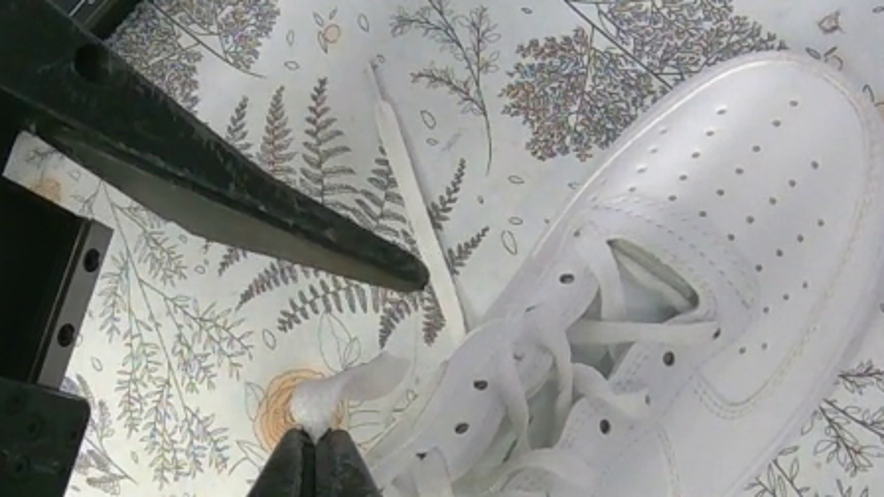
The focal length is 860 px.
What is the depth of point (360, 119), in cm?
34.7
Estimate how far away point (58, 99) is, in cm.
15.3
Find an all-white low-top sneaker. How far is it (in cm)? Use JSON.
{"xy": [642, 371], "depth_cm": 22.5}
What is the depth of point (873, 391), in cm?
26.7
